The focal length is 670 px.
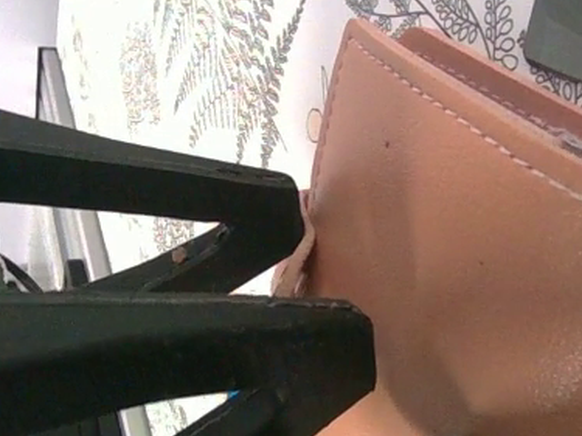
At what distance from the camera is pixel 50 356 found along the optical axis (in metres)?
0.072

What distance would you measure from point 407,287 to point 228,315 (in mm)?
32

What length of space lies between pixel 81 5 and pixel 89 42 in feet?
0.098

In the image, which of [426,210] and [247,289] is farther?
[247,289]

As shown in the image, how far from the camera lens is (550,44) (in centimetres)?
9.2

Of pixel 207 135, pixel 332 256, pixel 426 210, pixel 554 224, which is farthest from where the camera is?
pixel 207 135

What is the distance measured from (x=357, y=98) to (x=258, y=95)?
7.7 centimetres

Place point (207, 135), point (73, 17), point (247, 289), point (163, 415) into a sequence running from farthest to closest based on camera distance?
point (73, 17)
point (163, 415)
point (207, 135)
point (247, 289)

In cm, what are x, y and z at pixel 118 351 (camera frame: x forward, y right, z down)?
(7.6, -1.9, 1.5)

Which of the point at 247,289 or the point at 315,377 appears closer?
the point at 315,377

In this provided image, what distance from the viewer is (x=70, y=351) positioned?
0.241 feet

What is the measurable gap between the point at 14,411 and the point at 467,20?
0.284 feet

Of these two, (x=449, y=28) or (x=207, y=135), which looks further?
(x=207, y=135)

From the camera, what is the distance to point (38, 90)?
59.4 cm

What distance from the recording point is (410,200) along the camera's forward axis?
3.98 inches

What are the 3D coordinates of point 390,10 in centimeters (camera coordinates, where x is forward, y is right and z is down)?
(12.8, 1.9, -4.0)

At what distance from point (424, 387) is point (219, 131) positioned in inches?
5.22

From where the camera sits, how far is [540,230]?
0.079m

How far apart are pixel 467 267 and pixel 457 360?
0.046ft

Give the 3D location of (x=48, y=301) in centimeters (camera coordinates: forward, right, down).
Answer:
(7.8, -2.7, 1.0)

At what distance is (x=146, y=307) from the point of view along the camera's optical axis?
8.1cm

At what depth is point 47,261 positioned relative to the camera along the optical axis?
552 mm

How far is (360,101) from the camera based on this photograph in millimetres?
113
